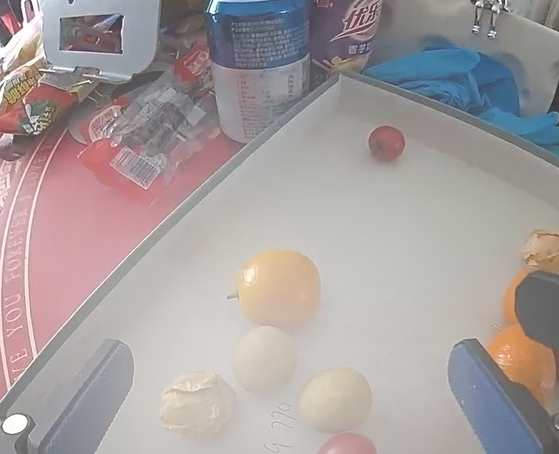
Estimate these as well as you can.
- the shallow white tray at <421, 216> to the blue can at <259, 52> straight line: 129mm
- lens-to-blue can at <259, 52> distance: 193mm
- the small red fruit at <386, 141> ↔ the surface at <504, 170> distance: 85mm
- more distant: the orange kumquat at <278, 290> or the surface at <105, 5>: the surface at <105, 5>
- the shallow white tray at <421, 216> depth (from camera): 200mm
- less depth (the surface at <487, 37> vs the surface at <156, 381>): the surface at <156, 381>
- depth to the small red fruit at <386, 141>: 218mm
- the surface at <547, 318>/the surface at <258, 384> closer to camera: the surface at <547, 318>
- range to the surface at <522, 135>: 205mm
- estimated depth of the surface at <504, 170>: 214mm
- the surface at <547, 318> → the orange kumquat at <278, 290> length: 97mm
